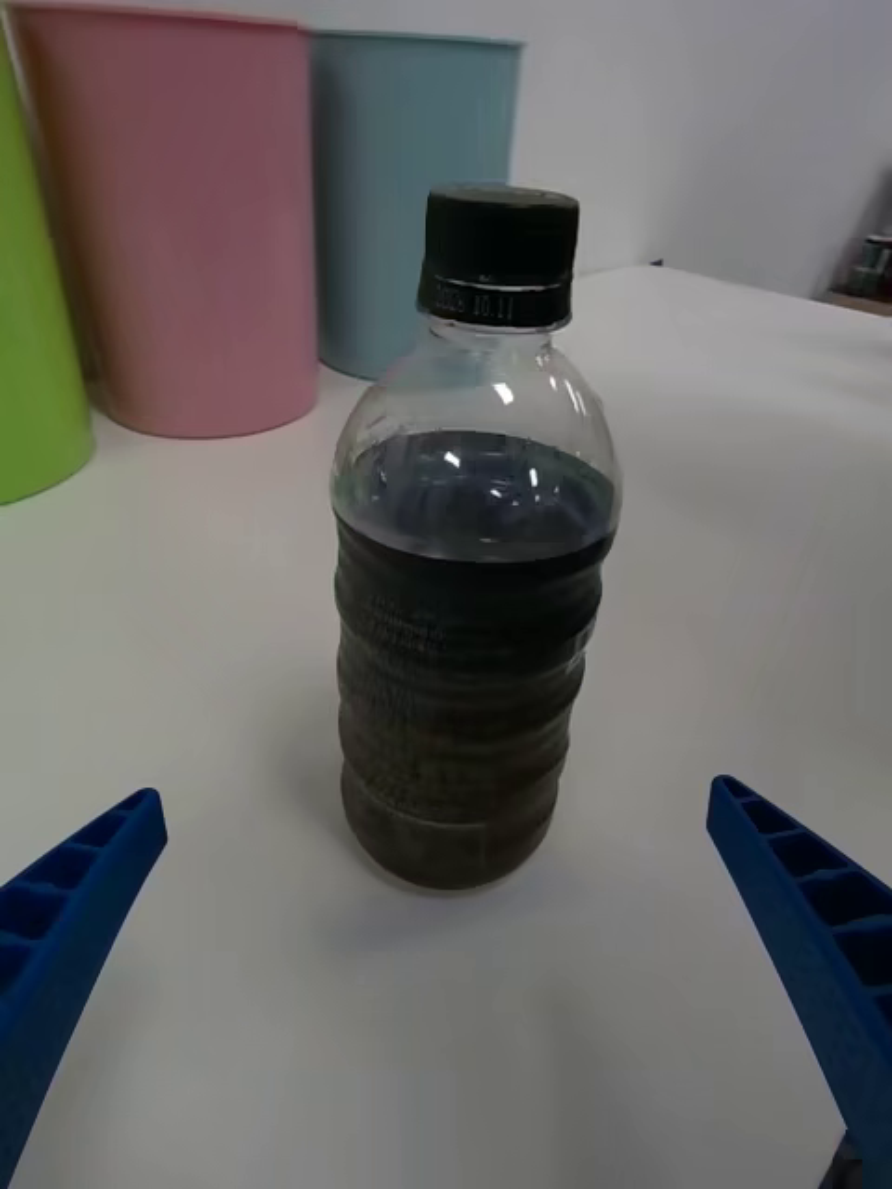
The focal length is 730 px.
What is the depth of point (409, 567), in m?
0.15
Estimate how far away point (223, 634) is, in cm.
31.6
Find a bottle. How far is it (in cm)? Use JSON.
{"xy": [472, 560], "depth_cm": 15.1}
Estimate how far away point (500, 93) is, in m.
0.49
